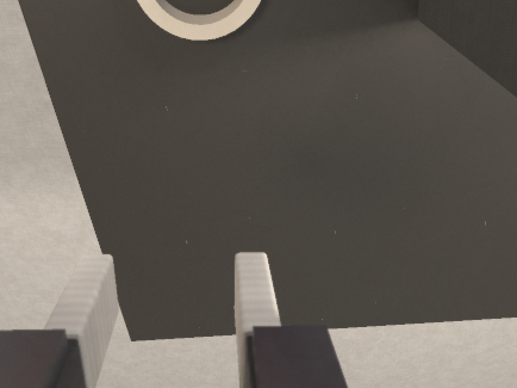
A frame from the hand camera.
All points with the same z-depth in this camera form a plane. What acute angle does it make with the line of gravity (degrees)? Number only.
50

